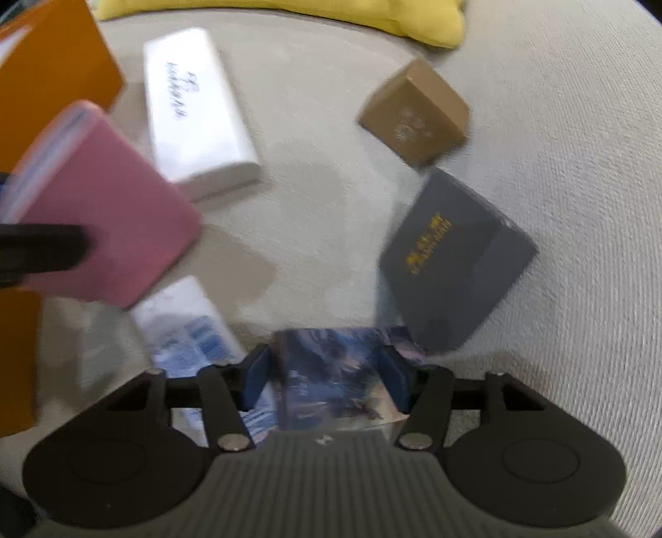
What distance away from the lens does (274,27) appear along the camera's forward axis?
202mm

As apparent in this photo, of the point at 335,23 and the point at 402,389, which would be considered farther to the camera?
the point at 335,23

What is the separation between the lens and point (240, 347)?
161mm

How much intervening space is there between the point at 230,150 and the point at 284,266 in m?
0.07

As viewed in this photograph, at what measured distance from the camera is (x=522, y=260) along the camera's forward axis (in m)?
0.12

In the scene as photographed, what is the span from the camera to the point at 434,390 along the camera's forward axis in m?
0.08

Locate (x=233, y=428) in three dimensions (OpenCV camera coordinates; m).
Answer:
(-0.021, 0.033, 0.063)

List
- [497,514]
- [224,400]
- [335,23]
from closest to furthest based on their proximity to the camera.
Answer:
[497,514], [224,400], [335,23]

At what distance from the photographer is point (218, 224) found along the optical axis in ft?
0.57

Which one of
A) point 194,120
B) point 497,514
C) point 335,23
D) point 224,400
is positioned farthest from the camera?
point 335,23

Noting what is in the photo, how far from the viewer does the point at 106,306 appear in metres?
0.16

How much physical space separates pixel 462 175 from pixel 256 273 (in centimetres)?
14.3

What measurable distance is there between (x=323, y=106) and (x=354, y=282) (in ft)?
0.42

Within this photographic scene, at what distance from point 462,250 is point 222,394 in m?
0.11

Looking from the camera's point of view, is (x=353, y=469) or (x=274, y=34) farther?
(x=274, y=34)

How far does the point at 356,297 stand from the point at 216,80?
6.63 inches

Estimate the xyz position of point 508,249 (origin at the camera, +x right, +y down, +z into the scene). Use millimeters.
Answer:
(76, -14, 113)

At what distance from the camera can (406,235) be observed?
165 mm

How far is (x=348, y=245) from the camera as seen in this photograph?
18.6cm

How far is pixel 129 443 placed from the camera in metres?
0.05

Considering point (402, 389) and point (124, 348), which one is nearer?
point (402, 389)

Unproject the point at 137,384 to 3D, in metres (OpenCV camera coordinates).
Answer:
(-0.055, 0.030, 0.076)

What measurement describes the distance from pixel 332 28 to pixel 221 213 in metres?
0.21
